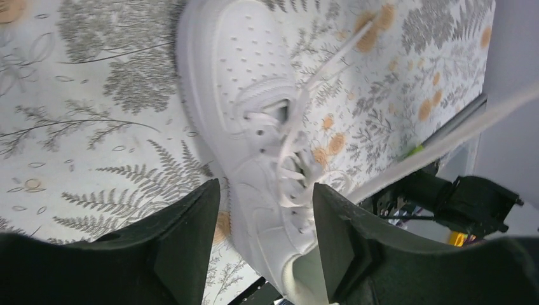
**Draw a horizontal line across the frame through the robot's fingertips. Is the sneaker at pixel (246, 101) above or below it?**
above

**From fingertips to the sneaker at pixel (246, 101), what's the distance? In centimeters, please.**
about 7.1 centimetres

